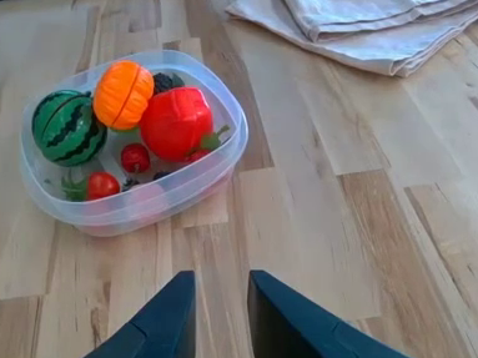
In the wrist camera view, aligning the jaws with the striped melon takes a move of 10.0 centimetres to the left and 1.2 centimetres up.
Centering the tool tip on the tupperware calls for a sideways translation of 6.3 centimetres to the left.
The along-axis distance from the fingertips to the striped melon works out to 20.8 centimetres.
